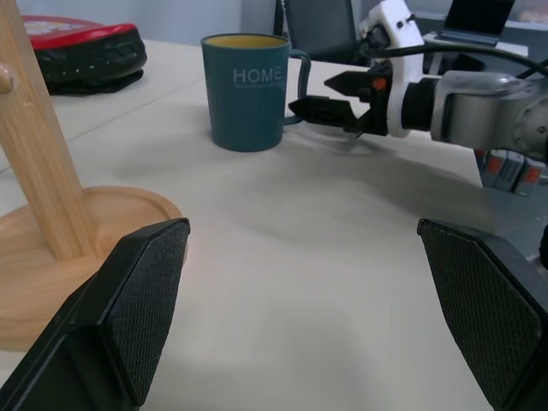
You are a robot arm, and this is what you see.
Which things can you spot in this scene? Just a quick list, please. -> Mug, wooden stand, robot arm, gripper jaws, table, laptop
Say the depth of the mug at (247, 90). In cm, please. Just the number. -> 29.0
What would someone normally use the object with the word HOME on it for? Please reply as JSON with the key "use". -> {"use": "drinking hot drinks such as coffee or tea"}
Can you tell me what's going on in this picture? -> A robot arm's gripper is beside a cup on a pale table, seen from between the dark jaws of another gripper, with a wooden stand to the left.
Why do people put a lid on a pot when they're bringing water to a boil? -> The lid traps heat and steam, so the water boils faster.
So how much further back is pixel (401, 99) than pixel (229, 234), then (cm)? Just the number. -> 6.6
